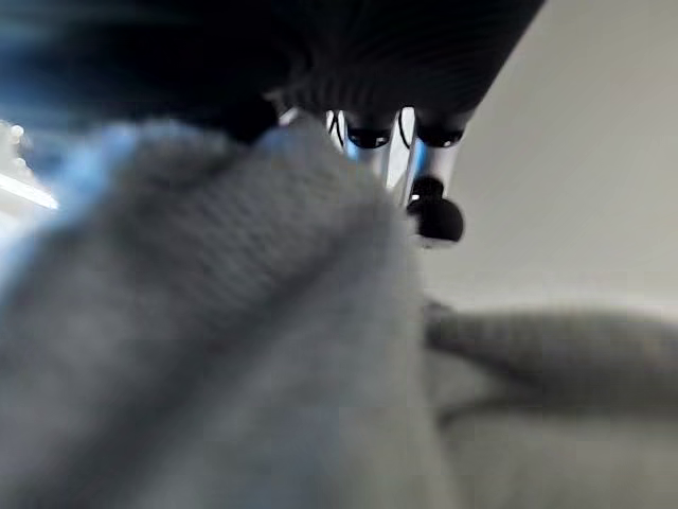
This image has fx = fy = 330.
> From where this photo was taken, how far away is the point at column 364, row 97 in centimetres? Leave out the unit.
8.0
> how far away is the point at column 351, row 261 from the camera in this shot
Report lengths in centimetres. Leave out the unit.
6.4
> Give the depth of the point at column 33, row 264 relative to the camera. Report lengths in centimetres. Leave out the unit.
5.2
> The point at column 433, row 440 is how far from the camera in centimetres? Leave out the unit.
5.3
